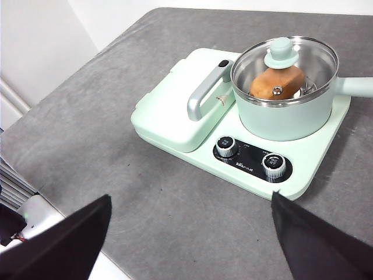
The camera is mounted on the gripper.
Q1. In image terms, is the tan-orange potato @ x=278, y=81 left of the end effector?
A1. nope

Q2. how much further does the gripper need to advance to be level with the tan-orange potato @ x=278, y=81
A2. 29.9 cm

